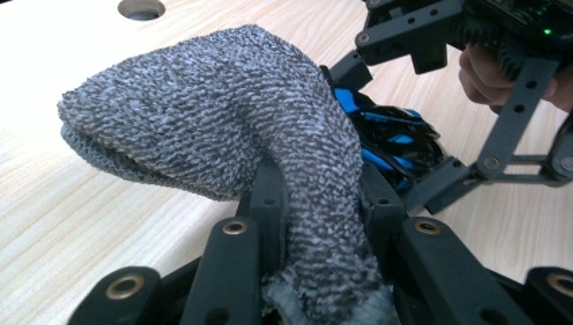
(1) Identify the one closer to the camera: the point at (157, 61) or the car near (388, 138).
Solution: the point at (157, 61)
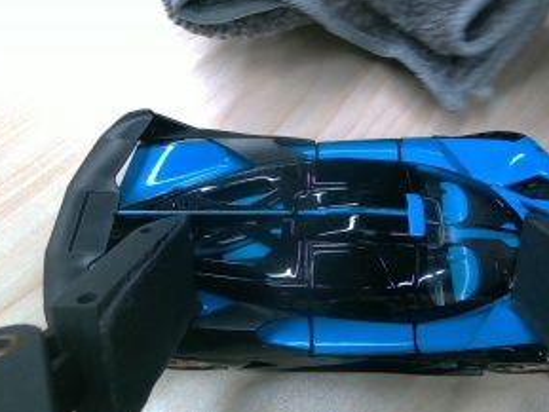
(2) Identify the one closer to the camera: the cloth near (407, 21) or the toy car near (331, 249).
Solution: the toy car
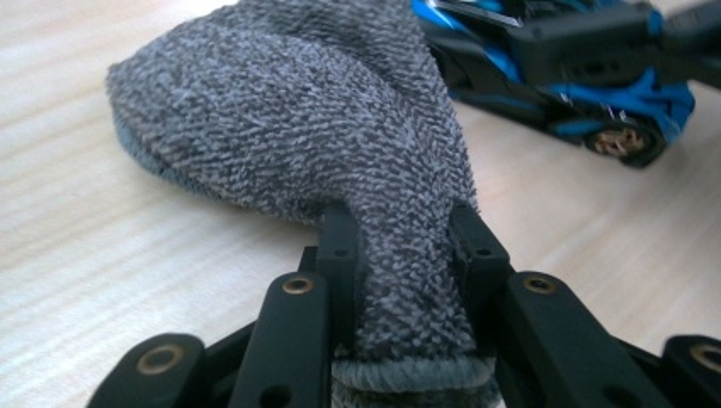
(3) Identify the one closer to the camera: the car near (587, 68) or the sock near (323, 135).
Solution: the sock
